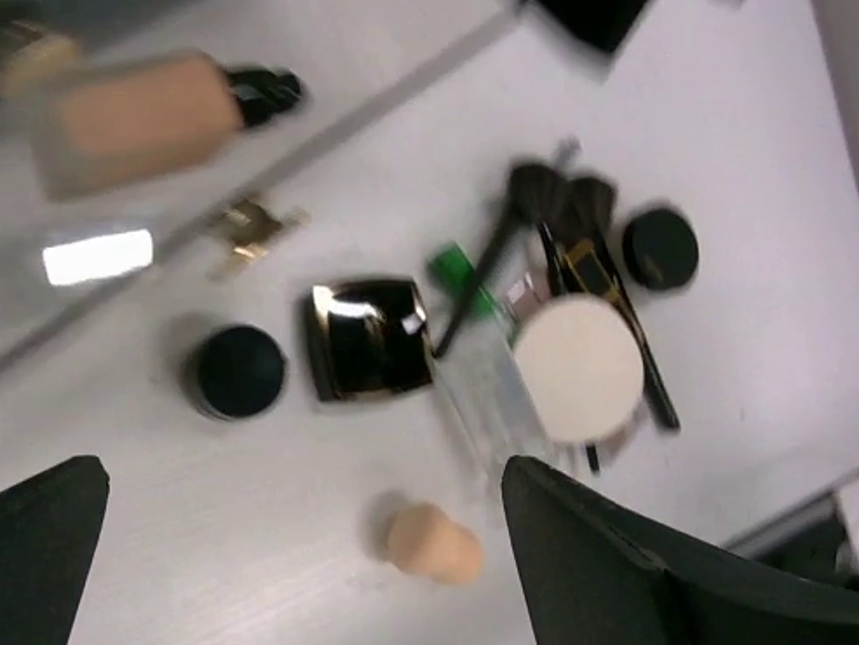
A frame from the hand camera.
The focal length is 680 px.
Suppose the tan foundation bottle near 110,126 leans over sideways onto the black cap near 263,91. Which side of the tan foundation bottle near 110,126 should be propped, left or right, camera's view? right
In a per-half count of items, which half's total, right or left, does the black cap near 263,91 not add to? right
With image rows numbered from the top starting at zero, is the row number of the black round compact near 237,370 larger than that of the tan foundation bottle near 110,126? yes
Taking the gripper as zero, is the tan foundation bottle near 110,126's sideways error toward the camera's left or right? left
To close the sideways distance to the black round compact, should the arm shift left or right as seen by the wrist camera? left
